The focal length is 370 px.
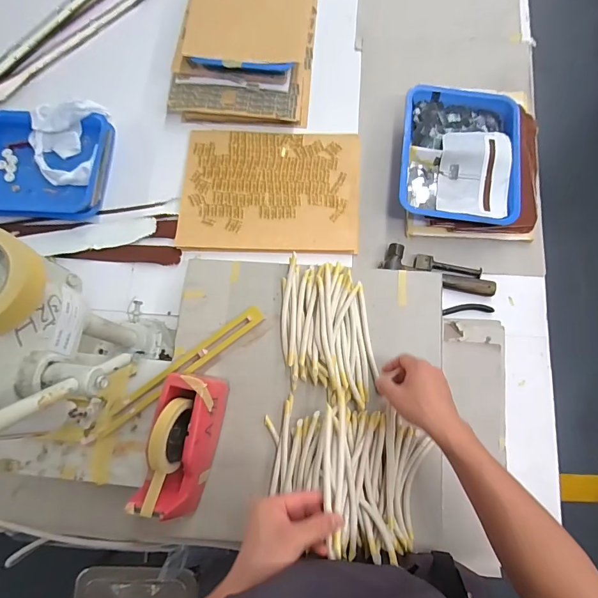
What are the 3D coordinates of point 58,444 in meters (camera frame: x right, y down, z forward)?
(-0.374, 0.231, 0.601)

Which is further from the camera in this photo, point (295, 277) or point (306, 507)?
point (295, 277)

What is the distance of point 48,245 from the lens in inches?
30.05

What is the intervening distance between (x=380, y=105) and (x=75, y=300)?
26.61 inches

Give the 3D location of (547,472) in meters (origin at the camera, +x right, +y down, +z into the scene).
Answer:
(0.415, 0.289, 0.567)

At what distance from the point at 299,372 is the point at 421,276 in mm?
264

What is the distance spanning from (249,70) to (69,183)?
0.410m

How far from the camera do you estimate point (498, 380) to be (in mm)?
586

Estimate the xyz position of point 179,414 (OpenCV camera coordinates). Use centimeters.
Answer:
(-15.9, 15.7, 50.8)

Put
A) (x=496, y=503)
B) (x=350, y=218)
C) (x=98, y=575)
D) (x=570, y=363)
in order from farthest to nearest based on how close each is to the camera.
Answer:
(x=570, y=363) > (x=98, y=575) > (x=350, y=218) > (x=496, y=503)

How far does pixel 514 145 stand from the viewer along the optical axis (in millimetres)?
677

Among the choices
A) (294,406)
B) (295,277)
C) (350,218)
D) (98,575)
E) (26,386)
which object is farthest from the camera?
(98,575)

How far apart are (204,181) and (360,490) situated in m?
0.634

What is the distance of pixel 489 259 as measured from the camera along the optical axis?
27.10 inches

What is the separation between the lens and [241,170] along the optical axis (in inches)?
30.84

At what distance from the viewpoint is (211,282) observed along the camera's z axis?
665 millimetres

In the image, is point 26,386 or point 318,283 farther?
point 318,283

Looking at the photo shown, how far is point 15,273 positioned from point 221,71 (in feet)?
1.965

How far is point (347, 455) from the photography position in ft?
1.679

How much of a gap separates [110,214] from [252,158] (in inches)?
11.90

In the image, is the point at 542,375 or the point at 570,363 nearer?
the point at 542,375

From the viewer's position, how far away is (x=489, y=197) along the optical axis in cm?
67.7

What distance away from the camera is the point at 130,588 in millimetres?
824
